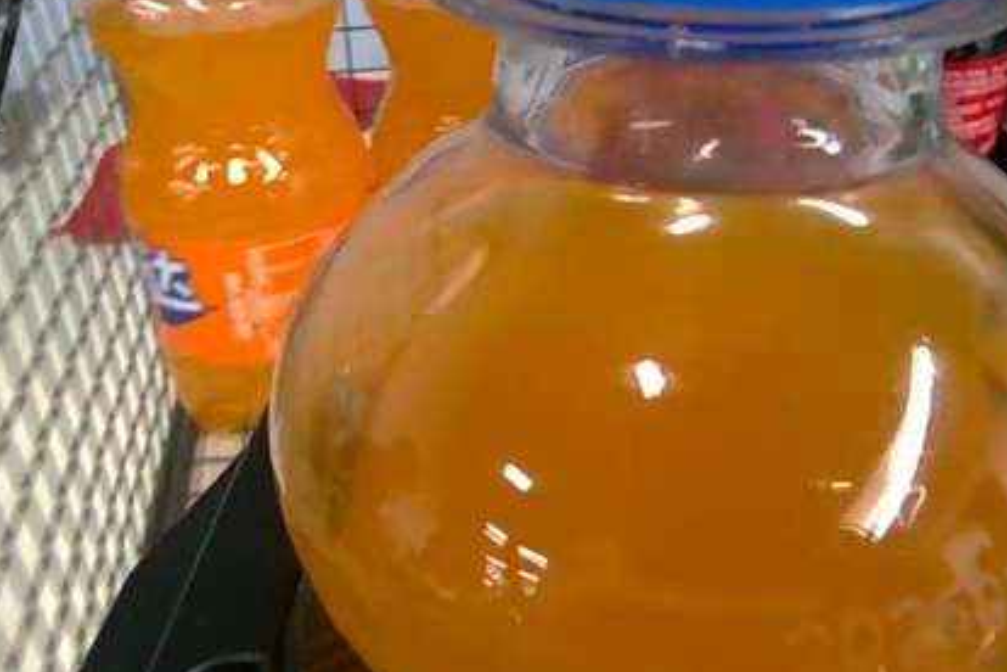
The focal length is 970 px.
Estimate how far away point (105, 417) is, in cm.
28.0
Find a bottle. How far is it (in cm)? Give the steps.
Position in the image: (244, 171)
Edges: (130, 119), (328, 80)
Apparent size = sqrt((328 - 130)**2 + (119 - 80)**2) = 202 px
Real size ~ 5.0 cm
Distance from the camera = focal length * real size / apparent size = 970 * 5.0 / 202 = 24.0 cm
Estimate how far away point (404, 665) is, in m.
0.061
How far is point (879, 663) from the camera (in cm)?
5.7
